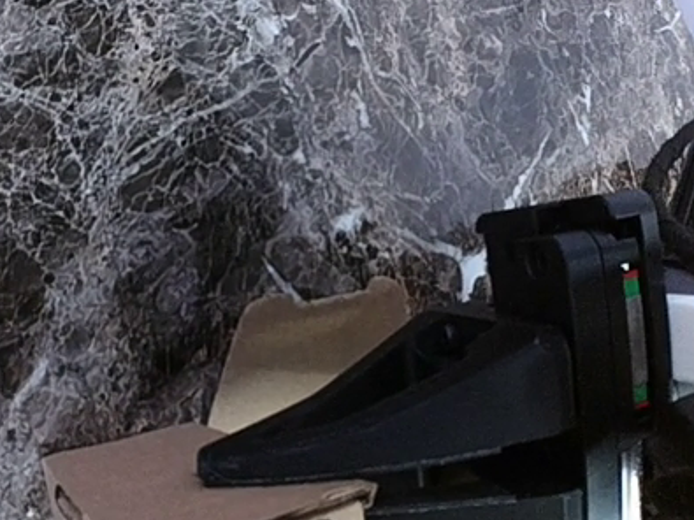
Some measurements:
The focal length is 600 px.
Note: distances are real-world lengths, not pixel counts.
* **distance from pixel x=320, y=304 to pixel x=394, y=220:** 5.1 centimetres
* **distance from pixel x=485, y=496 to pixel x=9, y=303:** 13.7 centimetres
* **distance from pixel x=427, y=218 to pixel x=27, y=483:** 18.1 centimetres
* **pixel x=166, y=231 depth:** 18.6 centimetres
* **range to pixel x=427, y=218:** 25.1 centimetres
